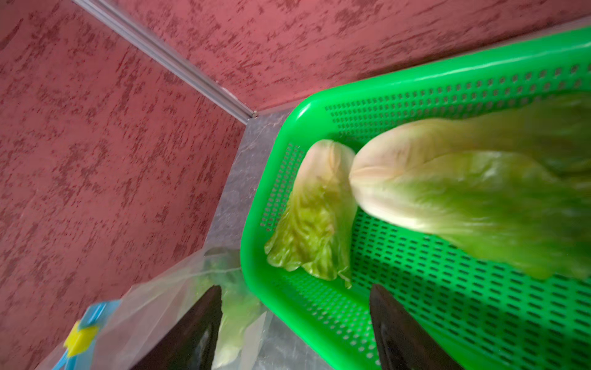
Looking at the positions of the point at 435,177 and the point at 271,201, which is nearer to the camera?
the point at 435,177

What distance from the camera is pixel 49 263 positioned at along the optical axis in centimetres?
39.5

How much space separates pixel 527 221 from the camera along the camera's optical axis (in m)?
0.138

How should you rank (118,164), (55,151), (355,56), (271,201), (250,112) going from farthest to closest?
(250,112) > (118,164) > (55,151) > (355,56) > (271,201)

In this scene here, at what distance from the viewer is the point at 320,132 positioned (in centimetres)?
33.3

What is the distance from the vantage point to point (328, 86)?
0.455 meters

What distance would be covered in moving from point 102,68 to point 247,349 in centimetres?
58.4

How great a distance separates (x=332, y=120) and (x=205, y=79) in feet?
1.376

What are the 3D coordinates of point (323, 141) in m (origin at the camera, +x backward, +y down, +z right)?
(-0.298, -0.053, 0.045)

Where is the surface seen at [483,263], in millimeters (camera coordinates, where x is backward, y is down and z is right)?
(-199, 73, 184)

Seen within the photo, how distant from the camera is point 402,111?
0.245 meters

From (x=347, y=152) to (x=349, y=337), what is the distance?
19.7 centimetres

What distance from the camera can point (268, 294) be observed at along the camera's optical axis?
0.235 meters

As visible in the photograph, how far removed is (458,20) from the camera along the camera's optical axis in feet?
0.873

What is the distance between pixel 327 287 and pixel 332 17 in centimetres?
36.2

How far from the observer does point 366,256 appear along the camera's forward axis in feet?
0.886

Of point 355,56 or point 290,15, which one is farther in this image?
point 355,56

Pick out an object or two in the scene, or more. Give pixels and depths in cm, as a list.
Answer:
- basket [447,303]: 20.4 cm
